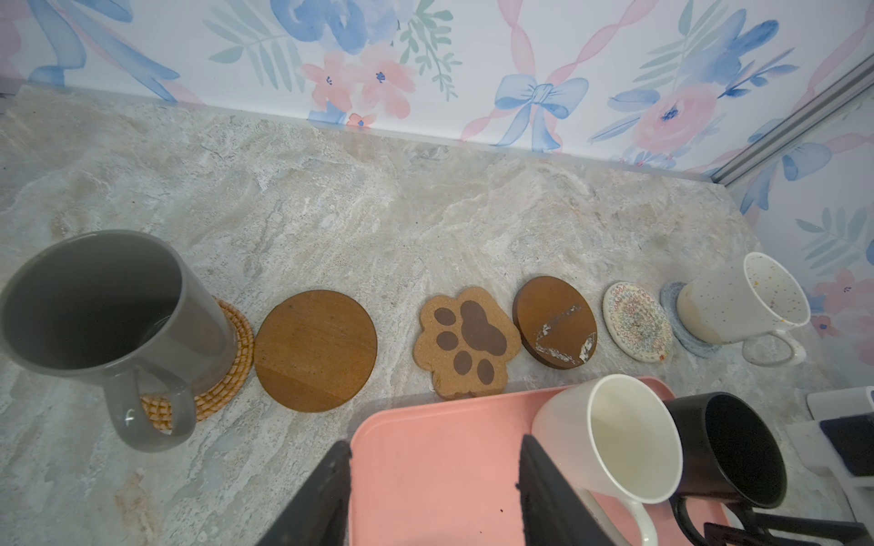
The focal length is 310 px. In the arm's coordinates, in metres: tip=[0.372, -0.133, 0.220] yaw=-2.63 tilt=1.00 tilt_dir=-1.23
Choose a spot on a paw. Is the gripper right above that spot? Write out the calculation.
Paw: at (469, 342)
Going straight down, the gripper lands at: (373, 457)
Error right in the image ≈ 0.092 m
Error up in the image ≈ 0.100 m
Image right, in the arm's axes = (cos(yaw), sin(yaw)) = (cos(-2.63), sin(-2.63)) = (-0.872, -0.490)
Image up, in the arm's axes = (-sin(yaw), cos(yaw)) = (0.490, -0.872)
Move = error right × image right + error up × image up = 0.092 × (-0.872, -0.490) + 0.100 × (0.490, -0.872) = (-0.031, -0.132) m
New position = tip + move = (0.372, -0.133) + (-0.031, -0.132) = (0.341, -0.265) m
Length of the move = √((-0.031)² + (-0.132)²) = 0.136 m
Lined up (within 0.02 m)? 0.136 ≥ 0.02, so no
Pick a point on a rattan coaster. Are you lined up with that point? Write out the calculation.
Rattan coaster: at (220, 395)
Going straight down, the gripper lands at: (373, 457)
Error right in the image ≈ -0.130 m
Error up in the image ≈ 0.043 m
Image right, in the arm's axes = (cos(yaw), sin(yaw)) = (cos(-2.63), sin(-2.63)) = (-0.872, -0.490)
Image up, in the arm's axes = (-sin(yaw), cos(yaw)) = (0.490, -0.872)
Move = error right × image right + error up × image up = -0.130 × (-0.872, -0.490) + 0.043 × (0.490, -0.872) = (0.134, 0.026) m
New position = tip + move = (0.372, -0.133) + (0.134, 0.026) = (0.506, -0.107) m
Length of the move = √(0.134² + 0.026²) = 0.136 m
Lined up (within 0.02 m)? 0.136 ≥ 0.02, so no
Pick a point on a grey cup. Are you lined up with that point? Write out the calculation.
Grey cup: at (110, 317)
Going straight down, the gripper lands at: (373, 457)
Error right in the image ≈ -0.192 m
Error up in the image ≈ 0.079 m
Image right, in the arm's axes = (cos(yaw), sin(yaw)) = (cos(-2.63), sin(-2.63)) = (-0.872, -0.490)
Image up, in the arm's axes = (-sin(yaw), cos(yaw)) = (0.490, -0.872)
Move = error right × image right + error up × image up = -0.192 × (-0.872, -0.490) + 0.079 × (0.490, -0.872) = (0.206, 0.025) m
New position = tip + move = (0.372, -0.133) + (0.206, 0.025) = (0.578, -0.108) m
Length of the move = √(0.206² + 0.025²) = 0.208 m
Lined up (within 0.02 m)? 0.208 ≥ 0.02, so no
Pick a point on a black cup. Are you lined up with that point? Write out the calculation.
Black cup: at (733, 459)
Going straight down, the gripper lands at: (373, 457)
Error right in the image ≈ 0.320 m
Error up in the image ≈ -0.003 m
Image right, in the arm's axes = (cos(yaw), sin(yaw)) = (cos(-2.63), sin(-2.63)) = (-0.872, -0.490)
Image up, in the arm's axes = (-sin(yaw), cos(yaw)) = (0.490, -0.872)
Move = error right × image right + error up × image up = 0.320 × (-0.872, -0.490) + (-0.003) × (0.490, -0.872) = (-0.281, -0.154) m
New position = tip + move = (0.372, -0.133) + (-0.281, -0.154) = (0.091, -0.287) m
Length of the move = √((-0.281)² + (-0.154)²) = 0.320 m
Lined up (within 0.02 m)? 0.320 ≥ 0.02, so no
